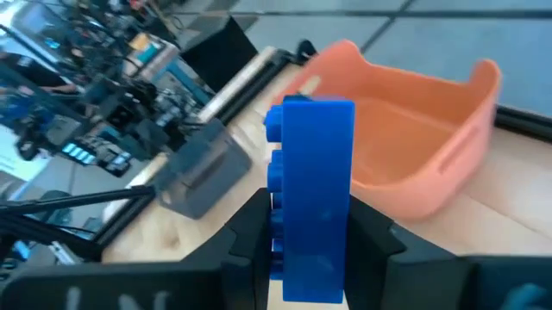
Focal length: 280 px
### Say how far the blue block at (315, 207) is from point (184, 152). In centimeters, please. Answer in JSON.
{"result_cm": 62.8}

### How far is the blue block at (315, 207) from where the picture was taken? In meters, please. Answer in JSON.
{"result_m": 0.081}

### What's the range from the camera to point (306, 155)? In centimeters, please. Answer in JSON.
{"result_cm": 7.7}

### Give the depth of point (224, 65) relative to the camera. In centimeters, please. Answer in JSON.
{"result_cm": 249.9}

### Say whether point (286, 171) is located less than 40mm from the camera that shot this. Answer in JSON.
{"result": false}

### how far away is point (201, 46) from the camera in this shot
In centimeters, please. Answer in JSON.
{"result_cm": 239.0}

